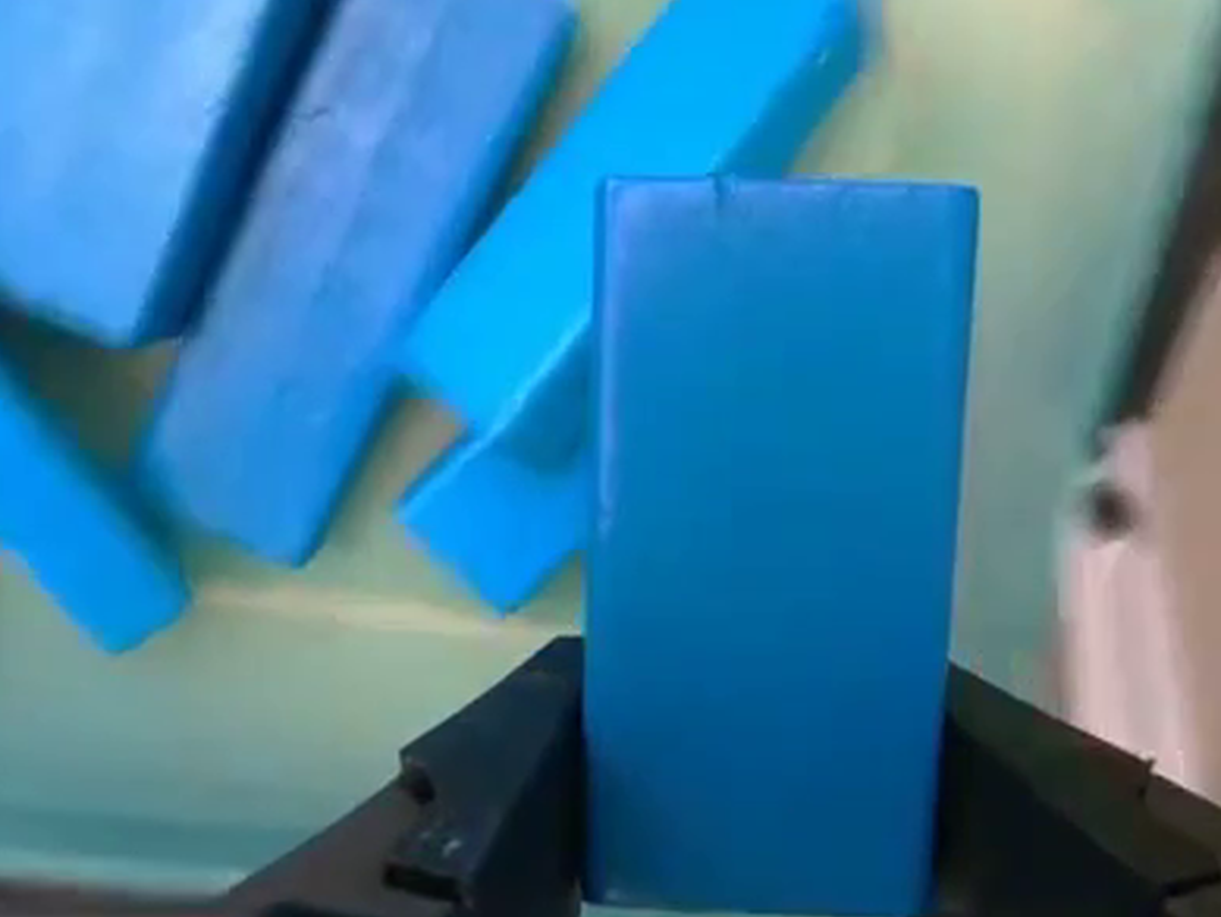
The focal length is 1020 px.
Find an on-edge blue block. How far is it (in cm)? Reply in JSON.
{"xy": [779, 287], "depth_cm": 8.0}
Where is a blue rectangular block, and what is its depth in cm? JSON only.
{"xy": [717, 92], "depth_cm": 13.9}
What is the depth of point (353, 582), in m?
0.171
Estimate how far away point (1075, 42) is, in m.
0.157
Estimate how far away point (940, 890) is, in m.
0.088
